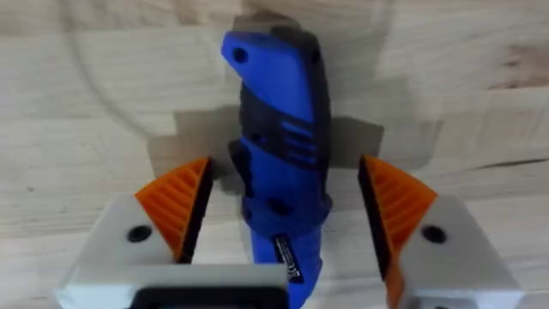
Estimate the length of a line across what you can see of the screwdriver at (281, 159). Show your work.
True size ≈ 5.2 cm
Edge pixels: (234, 163), (330, 156)
Size in pixels = √((330 - 234)² + (163 - 156)²) = 96 px
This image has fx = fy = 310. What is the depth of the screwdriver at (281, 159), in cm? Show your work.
Depth = focal length × true size / size in pixels = 310 × 5.2 / 96 = 16.8 cm
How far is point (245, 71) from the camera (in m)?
0.136
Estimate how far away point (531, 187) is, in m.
0.237
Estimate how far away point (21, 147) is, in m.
0.183
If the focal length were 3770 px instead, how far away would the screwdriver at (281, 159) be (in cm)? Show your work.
Depth = focal length × true size / size in pixels = 3770 × 5.2 / 96 = 204.2 cm
